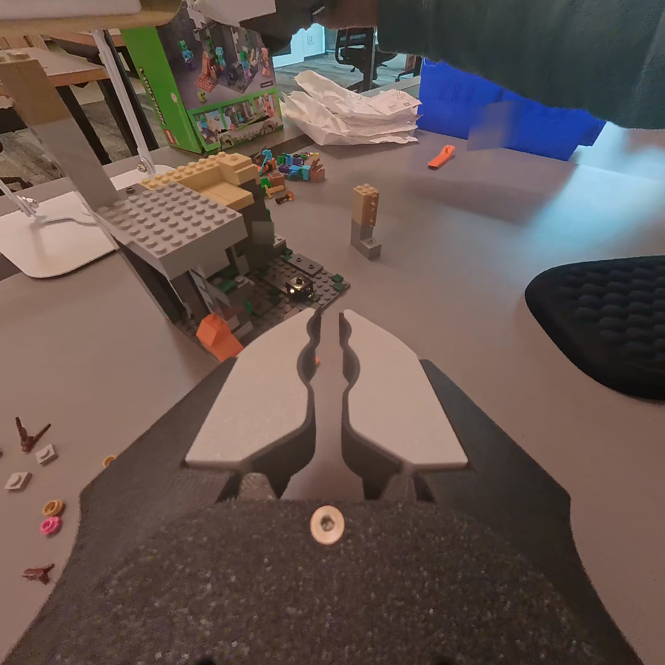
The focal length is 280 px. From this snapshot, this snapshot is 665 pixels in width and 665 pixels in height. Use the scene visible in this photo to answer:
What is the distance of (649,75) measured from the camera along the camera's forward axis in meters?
0.214

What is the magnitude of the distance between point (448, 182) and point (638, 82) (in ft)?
0.617

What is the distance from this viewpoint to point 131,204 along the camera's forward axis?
6.13 inches

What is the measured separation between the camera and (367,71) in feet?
8.776

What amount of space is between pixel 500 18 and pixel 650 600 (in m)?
0.401

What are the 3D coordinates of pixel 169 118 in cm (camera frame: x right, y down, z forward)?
(-25.3, -33.1, 43.2)

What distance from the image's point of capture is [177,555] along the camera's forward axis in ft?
0.147

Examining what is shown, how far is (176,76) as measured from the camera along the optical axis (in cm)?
37.5

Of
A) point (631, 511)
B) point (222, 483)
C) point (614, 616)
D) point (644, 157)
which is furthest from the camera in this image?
point (644, 157)

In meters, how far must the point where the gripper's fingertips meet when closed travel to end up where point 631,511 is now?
0.189

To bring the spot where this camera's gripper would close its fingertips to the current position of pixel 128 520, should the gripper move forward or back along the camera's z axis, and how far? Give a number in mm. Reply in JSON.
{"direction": "back", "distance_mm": 91}

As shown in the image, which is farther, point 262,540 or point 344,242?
point 344,242

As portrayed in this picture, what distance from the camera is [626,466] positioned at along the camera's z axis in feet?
0.524

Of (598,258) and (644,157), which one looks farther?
(644,157)

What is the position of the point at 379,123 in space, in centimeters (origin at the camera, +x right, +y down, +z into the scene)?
(8.1, -36.3, 48.3)

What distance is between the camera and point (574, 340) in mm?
202

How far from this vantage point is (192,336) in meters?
0.214

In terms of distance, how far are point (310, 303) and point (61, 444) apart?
0.604ft

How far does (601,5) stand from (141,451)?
0.387 metres

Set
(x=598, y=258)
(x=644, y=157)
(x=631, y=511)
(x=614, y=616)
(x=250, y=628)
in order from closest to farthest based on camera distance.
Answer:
(x=250, y=628) < (x=614, y=616) < (x=631, y=511) < (x=598, y=258) < (x=644, y=157)

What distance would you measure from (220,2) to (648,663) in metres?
0.521

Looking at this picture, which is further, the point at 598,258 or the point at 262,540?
the point at 598,258

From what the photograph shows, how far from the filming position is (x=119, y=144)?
233.5cm

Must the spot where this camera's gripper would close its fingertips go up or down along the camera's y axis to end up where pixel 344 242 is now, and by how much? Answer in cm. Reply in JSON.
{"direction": "up", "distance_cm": 8.7}

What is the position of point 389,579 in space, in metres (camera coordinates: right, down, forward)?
(0.009, 0.038, 0.043)

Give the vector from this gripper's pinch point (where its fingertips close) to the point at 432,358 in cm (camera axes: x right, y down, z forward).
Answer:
(7.5, 2.9, 6.3)

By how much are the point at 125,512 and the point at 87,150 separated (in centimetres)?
16.9
